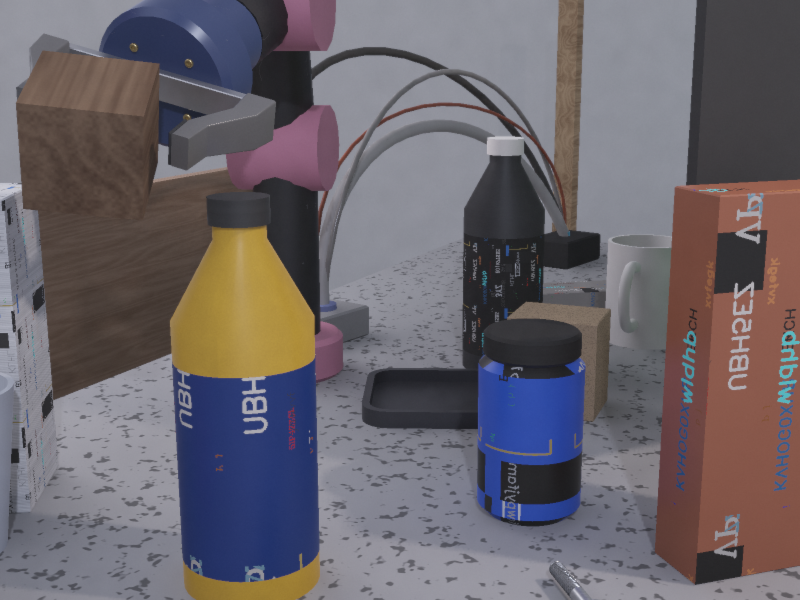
<question>Is the bottle near column 245, row 415 further back in the scene than the tray near column 421, row 398? True or false?</question>
<answer>False.</answer>
<question>Range to pixel column 759, row 496 in inches? Tell me briefly.</question>
<answer>Roughly 21.7 in.</answer>
<question>I want to know how far pixel column 199, row 579 is from the camera. Answer in inches. Tell me briefly.</question>
<answer>Maybe 21.0 in.</answer>
<question>How far into the scene is the block near column 89, row 135, counting from the camera in inches? Tell me briefly.</question>
<answer>20.6 in.</answer>
<question>How far apart are the bottle near column 245, row 415 and the tray near column 421, row 398 in real space, point to point in inches? Tell me briefly.</question>
<answer>approx 13.4 in</answer>
<question>Pixel column 575, row 176 further away than pixel column 757, row 252? True or false?</question>
<answer>True.</answer>
<question>Could you work out the distance between the block near column 89, row 135 and pixel column 757, row 252 in inches? Tell me briefly.</question>
<answer>Roughly 12.8 in in a straight line.</answer>
<question>what depth is pixel column 769, row 296 at
Answer in inches. Tell me briefly.</question>
<answer>It's roughly 20.7 in from the lens.</answer>
